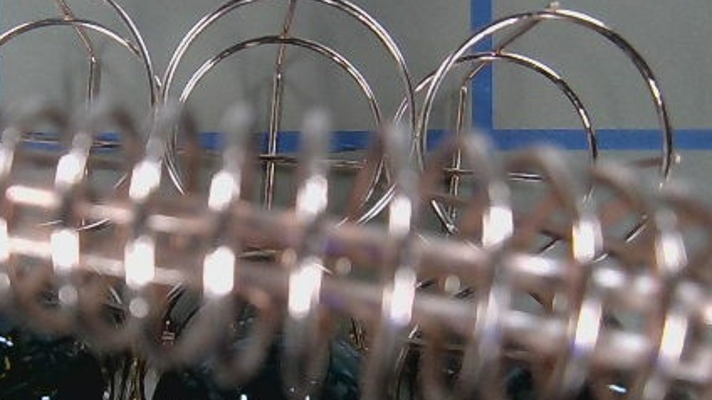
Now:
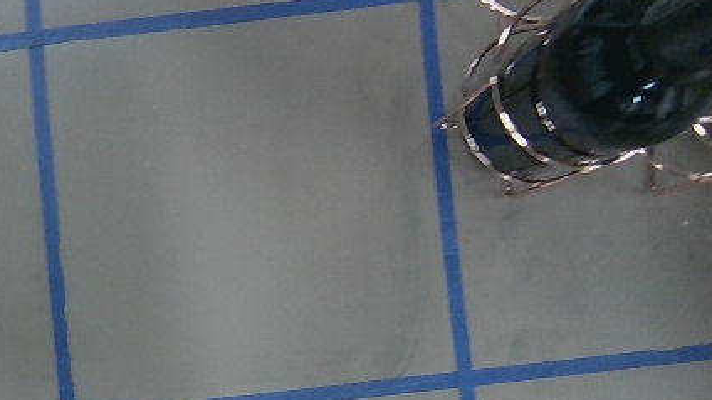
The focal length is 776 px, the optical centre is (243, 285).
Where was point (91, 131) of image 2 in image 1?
out of view
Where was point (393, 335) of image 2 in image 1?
out of view
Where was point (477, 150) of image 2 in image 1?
out of view
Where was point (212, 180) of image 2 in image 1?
out of view
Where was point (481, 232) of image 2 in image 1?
out of view
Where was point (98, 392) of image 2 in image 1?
out of view
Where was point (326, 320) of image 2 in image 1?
out of view
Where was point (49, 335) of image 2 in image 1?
out of view
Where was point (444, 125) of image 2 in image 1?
out of view
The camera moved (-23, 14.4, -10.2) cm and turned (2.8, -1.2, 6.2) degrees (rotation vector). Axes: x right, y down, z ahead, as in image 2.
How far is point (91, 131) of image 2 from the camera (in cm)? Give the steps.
Same point in image 1: out of view, so can't triangulate
Estimated depth ≈ 48.2 cm
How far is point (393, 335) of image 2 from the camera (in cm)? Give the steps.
Same point in image 1: out of view, so can't triangulate
Estimated depth ≈ 47.7 cm
